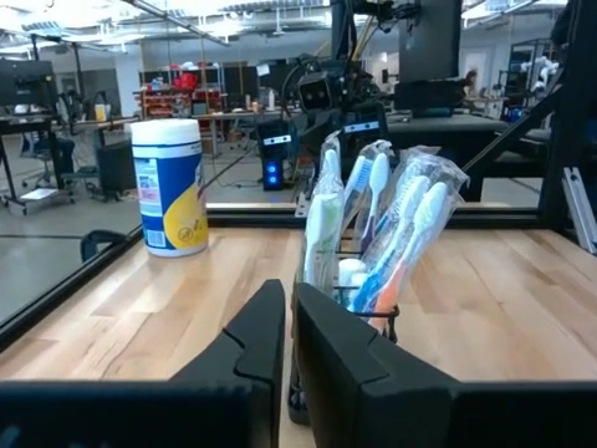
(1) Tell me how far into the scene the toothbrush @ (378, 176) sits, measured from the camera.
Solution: The depth is 34.2 cm.
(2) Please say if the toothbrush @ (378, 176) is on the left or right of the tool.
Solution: That's right.
